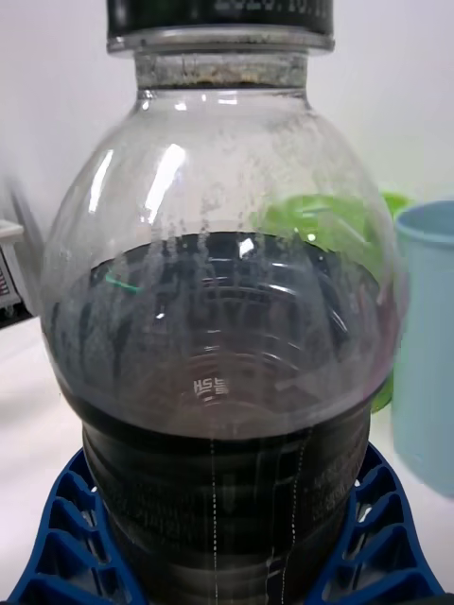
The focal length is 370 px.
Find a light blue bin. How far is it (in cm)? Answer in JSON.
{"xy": [423, 406], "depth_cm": 28.7}
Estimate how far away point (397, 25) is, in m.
0.348
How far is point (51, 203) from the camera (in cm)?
124.3
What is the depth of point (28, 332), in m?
0.773
